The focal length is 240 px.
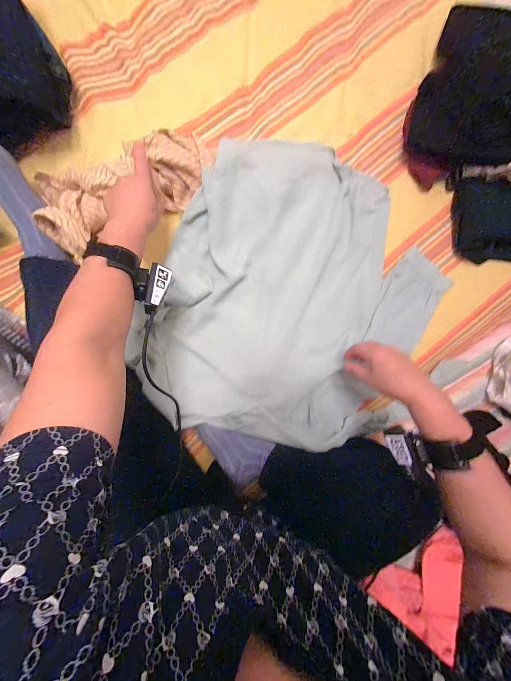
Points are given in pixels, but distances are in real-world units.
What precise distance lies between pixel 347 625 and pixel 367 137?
2.396 ft

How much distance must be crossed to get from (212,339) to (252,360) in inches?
3.61

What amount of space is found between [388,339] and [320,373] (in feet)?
0.50

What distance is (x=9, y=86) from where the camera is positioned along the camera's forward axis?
0.40 m

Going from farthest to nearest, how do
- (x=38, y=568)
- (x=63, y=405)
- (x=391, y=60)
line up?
(x=391, y=60) > (x=63, y=405) > (x=38, y=568)

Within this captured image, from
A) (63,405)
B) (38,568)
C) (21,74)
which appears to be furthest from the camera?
(21,74)

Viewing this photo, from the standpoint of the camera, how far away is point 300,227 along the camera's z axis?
0.47 metres

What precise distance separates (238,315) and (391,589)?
0.66 meters

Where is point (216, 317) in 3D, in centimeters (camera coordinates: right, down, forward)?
(-7.7, -4.5, 46.8)

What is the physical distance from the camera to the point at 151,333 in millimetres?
454

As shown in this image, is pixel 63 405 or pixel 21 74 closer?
pixel 63 405

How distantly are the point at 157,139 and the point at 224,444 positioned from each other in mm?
579

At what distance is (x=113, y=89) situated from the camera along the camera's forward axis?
458 millimetres

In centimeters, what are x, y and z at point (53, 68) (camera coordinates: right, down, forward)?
(-35.1, -47.4, 40.9)

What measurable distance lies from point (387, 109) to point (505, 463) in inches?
31.38

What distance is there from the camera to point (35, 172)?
43.6 centimetres

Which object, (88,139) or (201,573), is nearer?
(201,573)

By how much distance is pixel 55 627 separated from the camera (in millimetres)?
109

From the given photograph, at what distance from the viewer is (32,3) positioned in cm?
41.4

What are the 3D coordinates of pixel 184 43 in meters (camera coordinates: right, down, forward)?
(-0.140, -0.588, 0.465)

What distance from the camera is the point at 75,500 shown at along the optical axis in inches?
6.07

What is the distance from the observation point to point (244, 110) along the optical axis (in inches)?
18.89

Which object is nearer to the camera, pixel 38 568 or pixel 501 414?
pixel 38 568
